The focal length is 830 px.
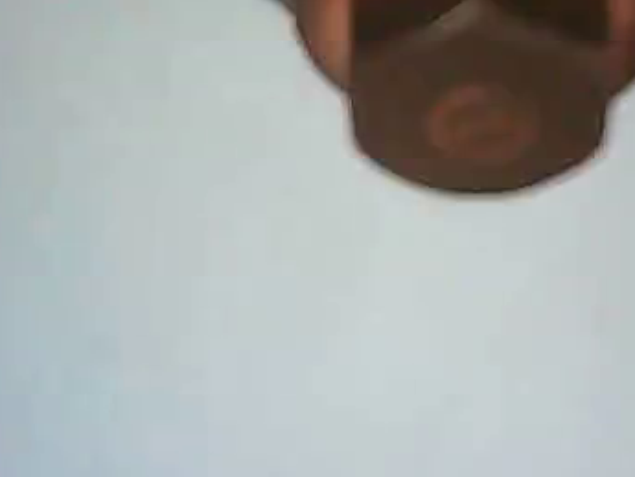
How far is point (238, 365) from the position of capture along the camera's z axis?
0.264m

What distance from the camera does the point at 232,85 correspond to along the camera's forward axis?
234 millimetres

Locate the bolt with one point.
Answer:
[472, 52]

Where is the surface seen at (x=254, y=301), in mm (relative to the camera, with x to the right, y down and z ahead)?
(-19, 19, 256)

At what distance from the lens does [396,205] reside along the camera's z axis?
0.240 m

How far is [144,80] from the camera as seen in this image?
0.237 metres

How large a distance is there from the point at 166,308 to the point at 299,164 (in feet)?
0.211

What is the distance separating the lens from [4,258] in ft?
0.861

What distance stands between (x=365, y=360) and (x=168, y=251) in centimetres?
6.9

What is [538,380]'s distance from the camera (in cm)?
25.2

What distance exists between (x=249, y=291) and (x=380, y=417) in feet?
0.187

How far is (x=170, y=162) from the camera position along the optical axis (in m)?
0.245

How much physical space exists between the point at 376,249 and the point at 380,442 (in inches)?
2.54

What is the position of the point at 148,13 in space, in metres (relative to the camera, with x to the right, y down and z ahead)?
(-0.047, -0.063, 0.229)

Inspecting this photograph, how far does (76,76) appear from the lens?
23.8 centimetres
